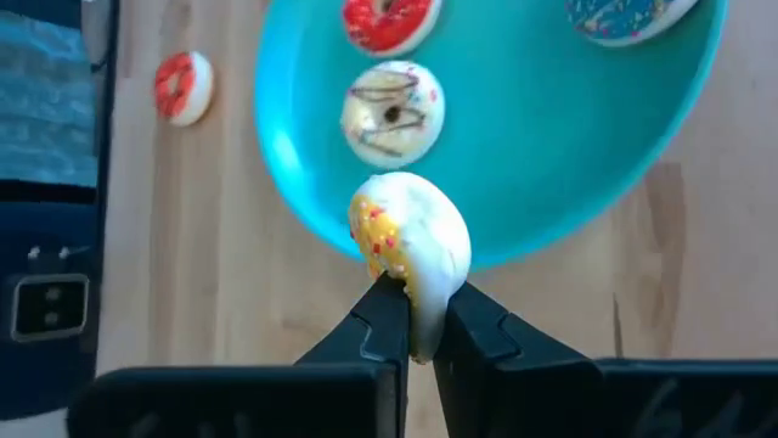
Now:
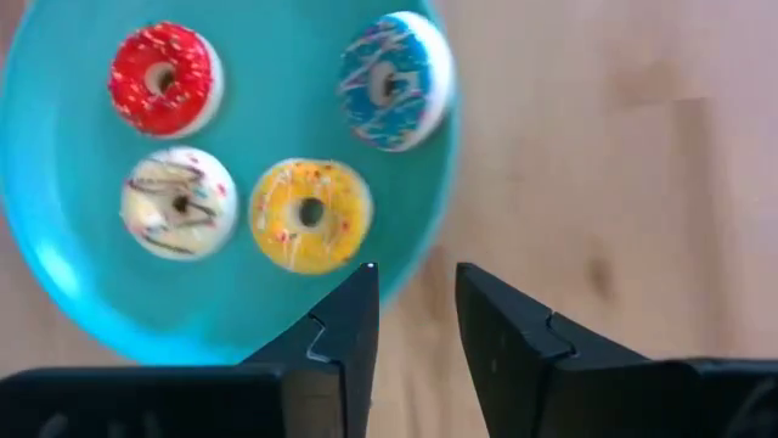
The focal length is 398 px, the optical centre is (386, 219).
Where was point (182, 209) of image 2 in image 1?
[393, 118]
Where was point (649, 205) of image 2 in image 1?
out of view
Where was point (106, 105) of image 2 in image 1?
[337, 32]
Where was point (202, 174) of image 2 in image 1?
[417, 80]
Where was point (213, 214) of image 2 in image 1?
[424, 117]
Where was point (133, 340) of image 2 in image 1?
[340, 232]
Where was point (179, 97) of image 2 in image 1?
[402, 10]
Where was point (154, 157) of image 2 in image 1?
[376, 68]
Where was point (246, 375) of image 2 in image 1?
on the gripper
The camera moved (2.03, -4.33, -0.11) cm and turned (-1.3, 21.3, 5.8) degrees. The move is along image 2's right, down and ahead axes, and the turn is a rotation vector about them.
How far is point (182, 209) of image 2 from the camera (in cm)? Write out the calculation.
Same point in image 1: (393, 118)
Lens distortion: small
Without the rotation = (393, 118) rotated by (1.3, -21.3, -5.8) degrees = (227, 108)
Parallax in y = 108 - 209 = -101 px
Pixels from centre = 108 - 219 = -111 px
Depth = (focal length * move down - pixels from centre * move ahead) / parallax = (398 * (-4.33) - (-111) * (-0.11)) / (-101) = (-1723.34 - 12.21) / (-101) = -1735.55 / (-101) = 17.2 cm
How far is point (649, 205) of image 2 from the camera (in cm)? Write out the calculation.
Same point in image 1: out of view, so can't triangulate
Depth by eye ≈ 15.7 cm
